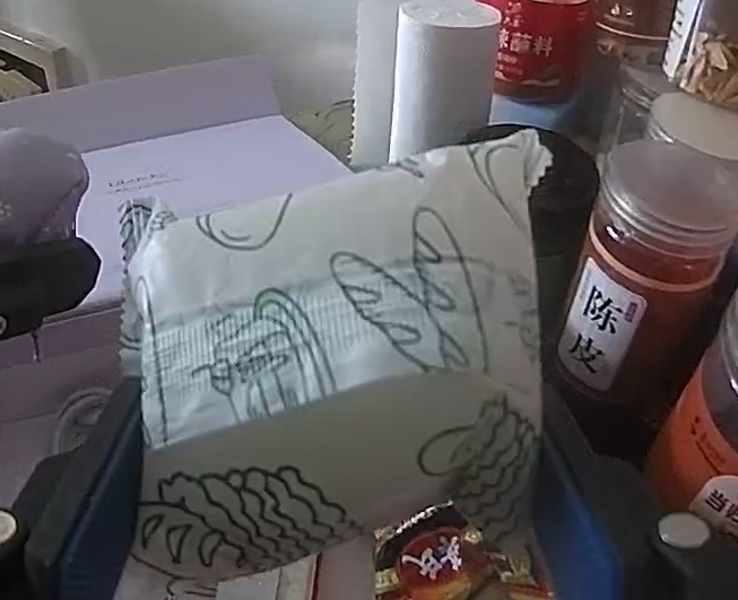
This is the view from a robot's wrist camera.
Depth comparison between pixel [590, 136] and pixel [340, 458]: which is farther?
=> pixel [590, 136]
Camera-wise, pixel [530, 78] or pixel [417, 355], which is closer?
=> pixel [417, 355]
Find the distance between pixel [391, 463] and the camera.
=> approx. 94 mm
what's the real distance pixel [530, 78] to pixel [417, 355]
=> approx. 331 mm
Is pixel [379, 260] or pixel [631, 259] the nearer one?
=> pixel [379, 260]
